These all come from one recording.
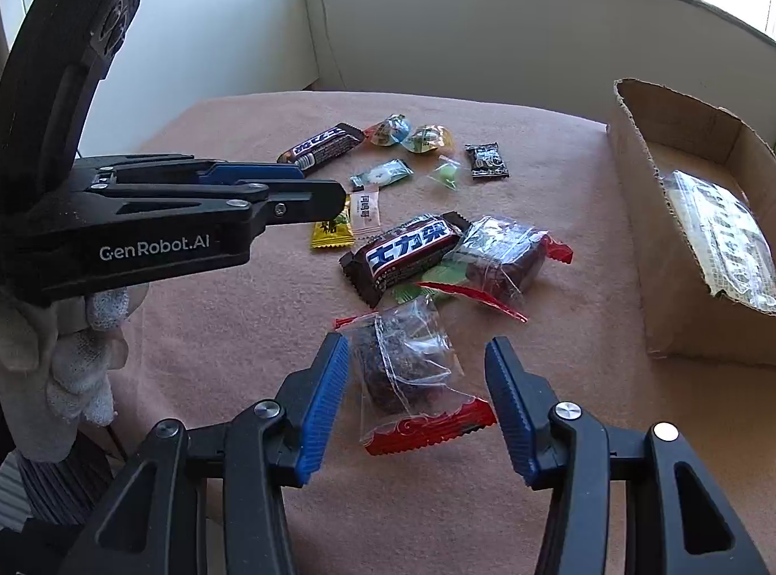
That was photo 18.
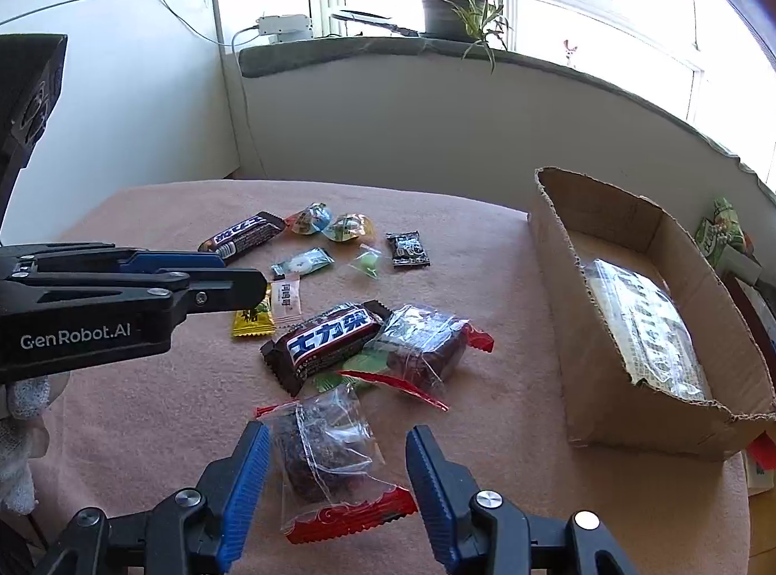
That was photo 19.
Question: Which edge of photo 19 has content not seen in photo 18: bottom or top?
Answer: Top

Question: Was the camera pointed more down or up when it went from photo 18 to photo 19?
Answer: Up

